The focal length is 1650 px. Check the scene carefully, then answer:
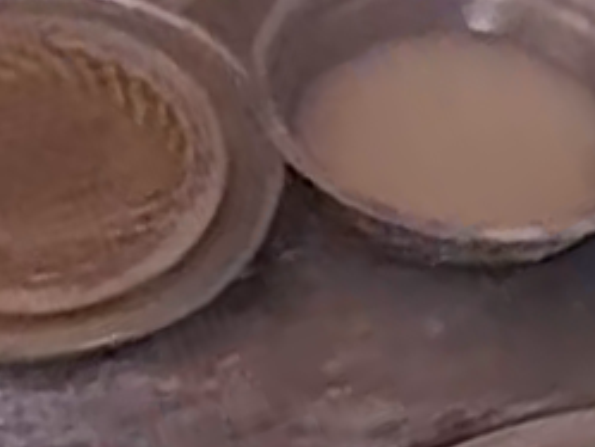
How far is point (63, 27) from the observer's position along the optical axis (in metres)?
0.796

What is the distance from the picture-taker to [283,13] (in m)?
0.786

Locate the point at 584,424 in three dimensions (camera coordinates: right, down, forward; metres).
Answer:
(0.116, 0.082, 0.685)

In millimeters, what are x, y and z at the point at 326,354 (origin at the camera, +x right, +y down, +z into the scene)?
(12, 55, 693)

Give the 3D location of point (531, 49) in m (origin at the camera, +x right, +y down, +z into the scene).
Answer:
(0.111, -0.083, 0.793)

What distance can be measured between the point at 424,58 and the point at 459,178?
60mm

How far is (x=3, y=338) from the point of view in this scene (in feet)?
2.200

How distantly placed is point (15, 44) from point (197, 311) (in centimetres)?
17.7

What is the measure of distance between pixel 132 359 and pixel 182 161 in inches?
4.35

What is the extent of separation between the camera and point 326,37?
0.780 m

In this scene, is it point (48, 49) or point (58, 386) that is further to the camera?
point (48, 49)

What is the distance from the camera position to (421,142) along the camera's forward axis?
2.555 ft

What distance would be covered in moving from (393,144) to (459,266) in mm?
78

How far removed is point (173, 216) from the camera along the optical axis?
2.372 ft

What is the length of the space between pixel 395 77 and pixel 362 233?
0.099 m

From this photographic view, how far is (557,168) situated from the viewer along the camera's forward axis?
0.786m

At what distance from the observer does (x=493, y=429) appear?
69.8 cm

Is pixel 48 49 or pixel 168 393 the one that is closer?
pixel 168 393

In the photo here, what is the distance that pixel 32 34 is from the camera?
785 mm

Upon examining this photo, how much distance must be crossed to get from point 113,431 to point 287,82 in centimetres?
18.7
